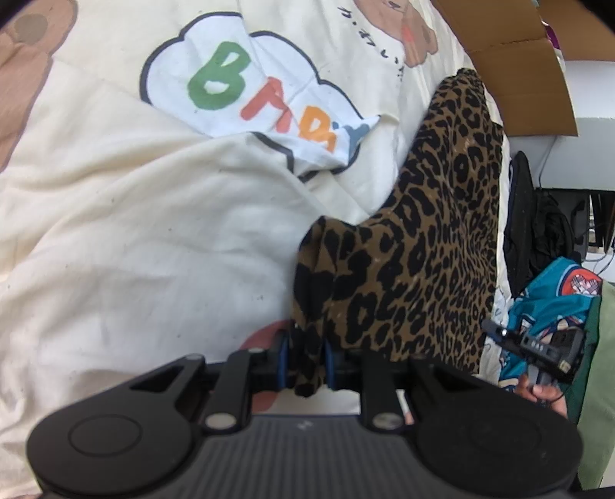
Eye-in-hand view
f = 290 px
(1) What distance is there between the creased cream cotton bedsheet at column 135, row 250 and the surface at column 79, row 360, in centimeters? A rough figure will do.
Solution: about 5 cm
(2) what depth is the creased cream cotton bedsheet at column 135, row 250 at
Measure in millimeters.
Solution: about 103 mm
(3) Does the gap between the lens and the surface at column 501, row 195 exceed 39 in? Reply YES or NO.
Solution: NO
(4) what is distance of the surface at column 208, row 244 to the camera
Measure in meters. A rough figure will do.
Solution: about 0.12 m
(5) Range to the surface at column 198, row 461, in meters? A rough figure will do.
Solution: about 0.05 m
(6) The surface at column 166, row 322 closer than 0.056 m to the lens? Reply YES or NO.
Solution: NO
